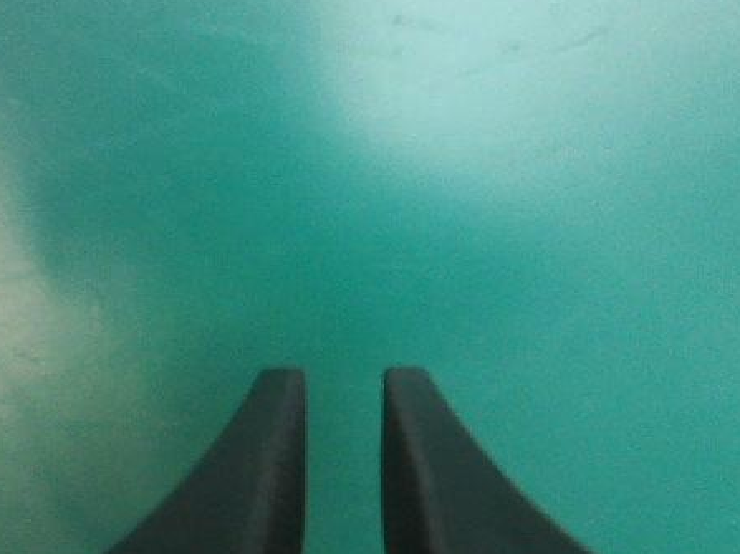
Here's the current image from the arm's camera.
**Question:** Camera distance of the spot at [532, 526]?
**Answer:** 0.080 m

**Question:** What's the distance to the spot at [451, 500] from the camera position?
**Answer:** 0.084 m

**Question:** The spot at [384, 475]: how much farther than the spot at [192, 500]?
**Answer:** 0.031 m

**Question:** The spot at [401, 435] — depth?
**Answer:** 0.098 m

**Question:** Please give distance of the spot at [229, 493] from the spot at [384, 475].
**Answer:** 0.035 m

